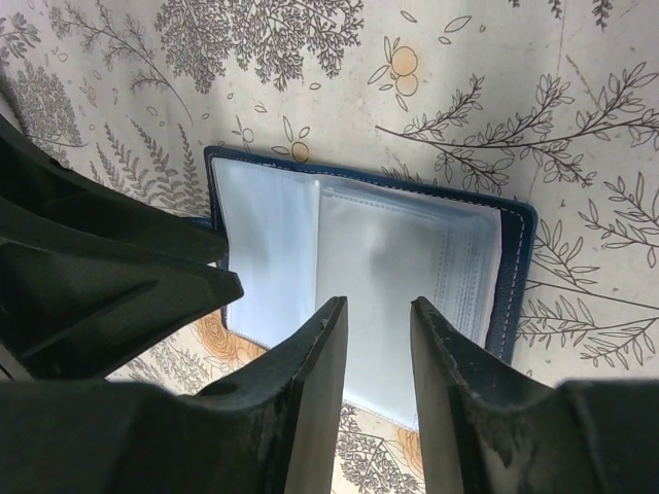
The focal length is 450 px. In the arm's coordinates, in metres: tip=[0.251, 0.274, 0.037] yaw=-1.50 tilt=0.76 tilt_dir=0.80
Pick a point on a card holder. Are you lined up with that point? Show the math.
Card holder: at (441, 241)
Going straight down, the gripper lands at: (418, 278)
Gap right in the image ≈ 0.009 m
Gap up in the image ≈ 0.016 m
Image right, in the arm's axes = (cos(yaw), sin(yaw)) = (cos(-1.50), sin(-1.50)) = (0.071, -0.997)
Image up, in the arm's axes = (-sin(yaw), cos(yaw)) = (0.997, 0.071)
Move = gap right · image right + gap up · image up = 0.009 · (0.071, -0.997) + 0.016 · (0.997, 0.071) = (0.017, -0.008) m
New position = tip + move = (0.251, 0.274) + (0.017, -0.008) = (0.268, 0.266) m
Distance to move = √(0.017² + (-0.008)²) = 0.019 m
Lined up (within 0.02 m)? 0.019 < 0.02, so yes
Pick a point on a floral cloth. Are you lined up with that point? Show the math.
Floral cloth: at (614, 110)
Going straight down, the gripper lands at: (418, 278)
Gap right in the image ≈ 0.060 m
Gap up in the image ≈ 0.062 m
Image right, in the arm's axes = (cos(yaw), sin(yaw)) = (cos(-1.50), sin(-1.50)) = (0.071, -0.997)
Image up, in the arm's axes = (-sin(yaw), cos(yaw)) = (0.997, 0.071)
Move = gap right · image right + gap up · image up = 0.060 · (0.071, -0.997) + 0.062 · (0.997, 0.071) = (0.066, -0.055) m
New position = tip + move = (0.251, 0.274) + (0.066, -0.055) = (0.317, 0.219) m
Distance to move = √(0.066² + (-0.055)²) = 0.086 m
Lined up (within 0.02 m)? 0.086 ≥ 0.02, so no
